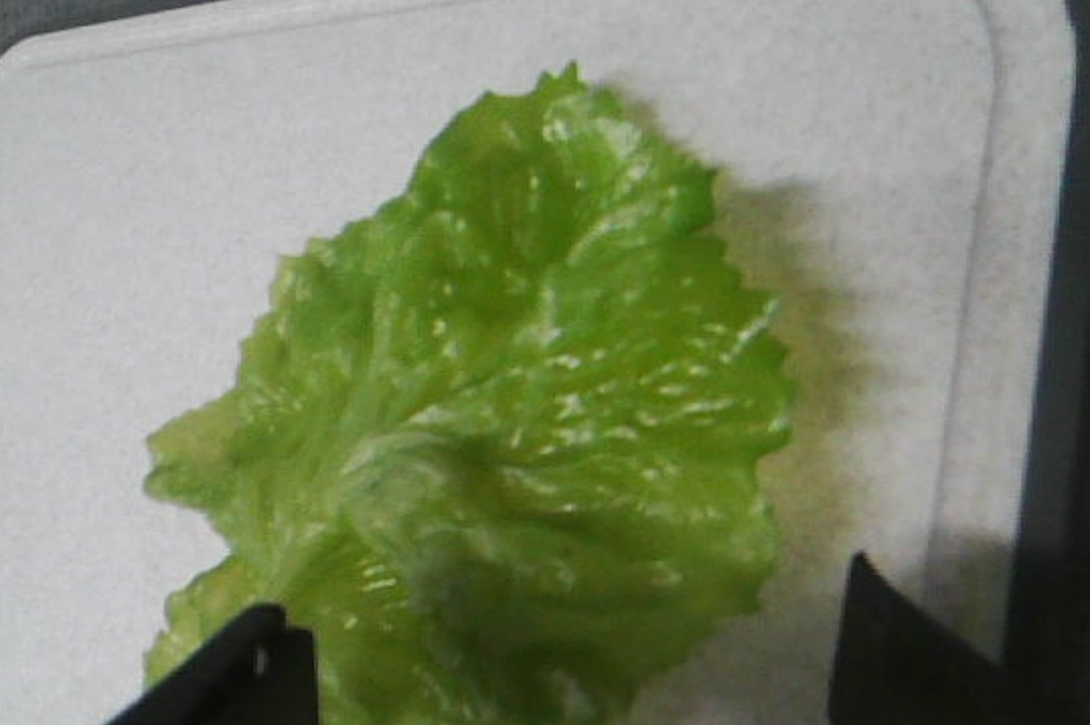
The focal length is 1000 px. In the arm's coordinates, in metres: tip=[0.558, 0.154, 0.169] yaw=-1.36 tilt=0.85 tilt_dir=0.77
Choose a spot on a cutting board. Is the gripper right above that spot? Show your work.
Cutting board: pixel (872, 84)
Spot straight below the gripper: (707, 682)
Gap right in the picture ≈ 0.035 m
Gap up in the picture ≈ 0.088 m
Picture right, in the arm's axes = (cos(yaw), sin(yaw)) = (cos(-1.36), sin(-1.36)) = (0.209, -0.978)
Picture up, in the arm's axes = (-sin(yaw), cos(yaw)) = (0.978, 0.209)
Move = gap right × picture right + gap up × picture up = 0.035 × (0.209, -0.978) + 0.088 × (0.978, 0.209) = (0.093, -0.016) m
New position = tip + move = (0.558, 0.154) + (0.093, -0.016) = (0.651, 0.138) m
Distance to move = √(0.093² + (-0.016)²) = 0.094 m
Lined up (within 0.02 m)? 0.094 ≥ 0.02, so no
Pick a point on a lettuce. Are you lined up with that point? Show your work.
Lettuce: pixel (503, 410)
Spot straight below the gripper: (707, 682)
Gap right in the picture ≈ -0.020 m
Gap up in the picture ≈ 0.039 m
Picture right, in the arm's axes = (cos(yaw), sin(yaw)) = (cos(-1.36), sin(-1.36)) = (0.209, -0.978)
Picture up, in the arm's axes = (-sin(yaw), cos(yaw)) = (0.978, 0.209)
Move = gap right × picture right + gap up × picture up = -0.020 × (0.209, -0.978) + 0.039 × (0.978, 0.209) = (0.034, 0.028) m
New position = tip + move = (0.558, 0.154) + (0.034, 0.028) = (0.592, 0.182) m
Distance to move = √(0.034² + 0.028²) = 0.044 m
Lined up (within 0.02 m)? 0.044 ≥ 0.02, so no
